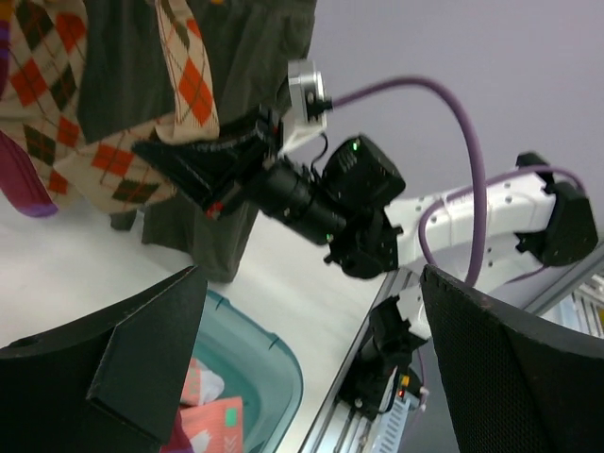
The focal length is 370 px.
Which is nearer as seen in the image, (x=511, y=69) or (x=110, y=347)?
(x=110, y=347)

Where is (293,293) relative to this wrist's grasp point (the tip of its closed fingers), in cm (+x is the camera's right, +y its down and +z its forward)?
(-2.6, 10.9, 57.1)

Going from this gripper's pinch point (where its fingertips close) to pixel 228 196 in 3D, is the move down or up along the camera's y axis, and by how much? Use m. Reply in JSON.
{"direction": "up", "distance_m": 0.047}

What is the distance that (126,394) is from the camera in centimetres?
8.9

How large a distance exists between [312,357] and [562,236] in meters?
0.412

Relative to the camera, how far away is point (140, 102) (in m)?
0.556

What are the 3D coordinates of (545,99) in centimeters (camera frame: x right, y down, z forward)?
(40.6, -21.7, 62.2)

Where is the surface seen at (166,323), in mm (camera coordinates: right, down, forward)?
(-43, 29, 111)

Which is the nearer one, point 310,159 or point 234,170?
point 234,170

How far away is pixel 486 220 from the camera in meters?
0.406

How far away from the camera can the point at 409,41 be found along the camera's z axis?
2.228 ft

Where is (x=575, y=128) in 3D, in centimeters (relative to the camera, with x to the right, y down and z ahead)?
(45.7, -16.7, 62.0)

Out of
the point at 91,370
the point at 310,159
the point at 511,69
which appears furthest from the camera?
the point at 310,159

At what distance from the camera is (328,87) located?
78.1 cm

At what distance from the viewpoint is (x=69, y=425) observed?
2.75 inches

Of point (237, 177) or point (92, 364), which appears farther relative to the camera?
point (237, 177)

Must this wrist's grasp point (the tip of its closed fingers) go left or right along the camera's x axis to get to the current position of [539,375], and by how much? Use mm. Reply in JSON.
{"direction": "right", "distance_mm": 44}

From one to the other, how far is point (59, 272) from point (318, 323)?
0.438 metres

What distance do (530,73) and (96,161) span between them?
2.185ft

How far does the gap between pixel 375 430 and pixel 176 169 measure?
0.488 meters

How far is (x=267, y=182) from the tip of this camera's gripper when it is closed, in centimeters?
19.6

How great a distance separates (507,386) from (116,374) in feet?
0.292

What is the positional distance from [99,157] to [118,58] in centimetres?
28.5

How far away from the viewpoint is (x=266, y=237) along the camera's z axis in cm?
80.8

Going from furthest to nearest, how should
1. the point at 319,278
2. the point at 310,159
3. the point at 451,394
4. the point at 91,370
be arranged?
1. the point at 310,159
2. the point at 319,278
3. the point at 451,394
4. the point at 91,370

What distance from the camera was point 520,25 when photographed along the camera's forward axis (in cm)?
59.5

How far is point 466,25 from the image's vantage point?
24.76 inches
